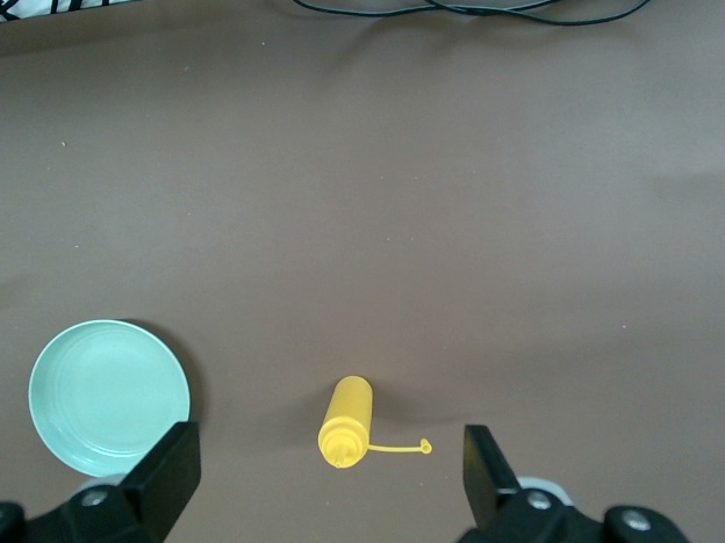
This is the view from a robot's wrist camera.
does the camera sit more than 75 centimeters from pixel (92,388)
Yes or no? No
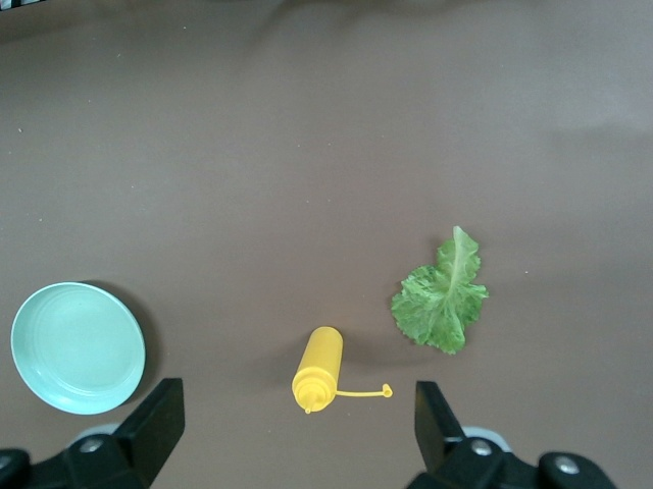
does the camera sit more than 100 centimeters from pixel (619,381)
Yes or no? No
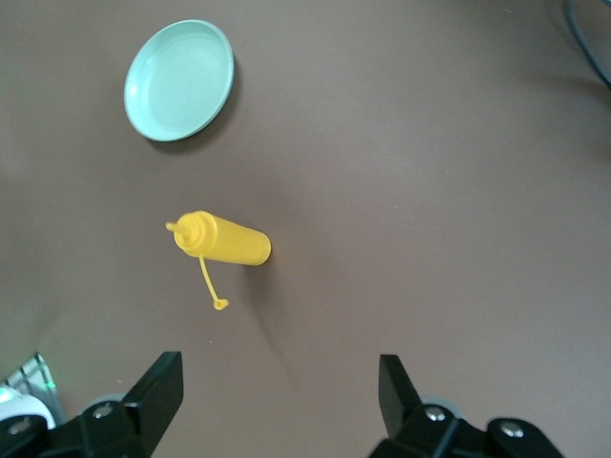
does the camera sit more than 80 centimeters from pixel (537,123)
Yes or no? No
